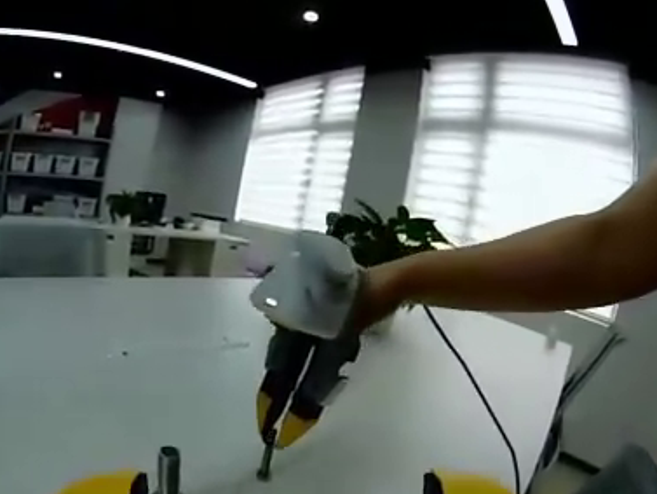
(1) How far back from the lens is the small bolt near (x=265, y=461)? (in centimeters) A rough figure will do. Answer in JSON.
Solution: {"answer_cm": 32}
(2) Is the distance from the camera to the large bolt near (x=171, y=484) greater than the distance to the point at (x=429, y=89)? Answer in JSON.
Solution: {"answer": false}
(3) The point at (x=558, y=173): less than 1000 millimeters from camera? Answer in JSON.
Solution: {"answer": false}
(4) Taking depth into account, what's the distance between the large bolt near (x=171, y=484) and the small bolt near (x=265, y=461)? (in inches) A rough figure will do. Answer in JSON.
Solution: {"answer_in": 5}
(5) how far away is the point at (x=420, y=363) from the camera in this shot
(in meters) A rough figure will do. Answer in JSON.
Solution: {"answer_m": 0.86}
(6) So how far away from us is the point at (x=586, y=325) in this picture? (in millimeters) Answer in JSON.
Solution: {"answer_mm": 1739}
